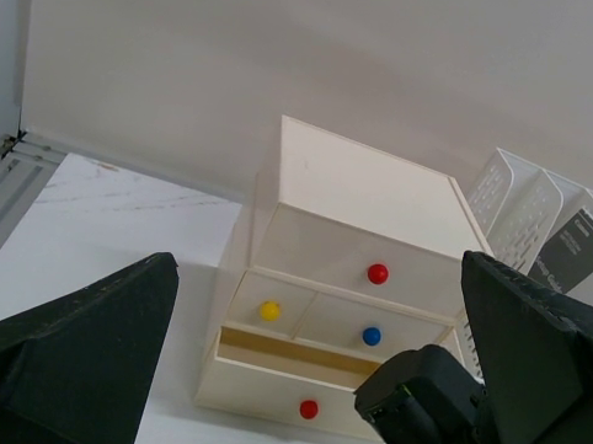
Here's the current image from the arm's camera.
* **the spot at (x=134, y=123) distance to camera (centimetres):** 73.7
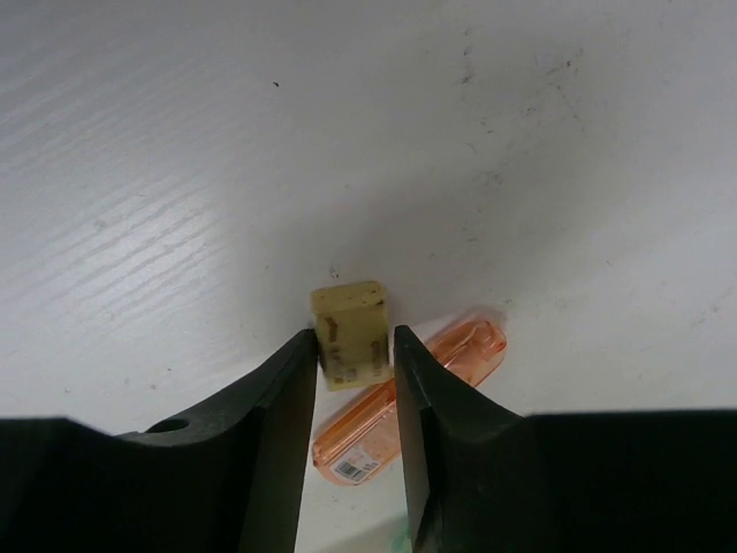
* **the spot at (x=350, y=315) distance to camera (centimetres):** 13.8
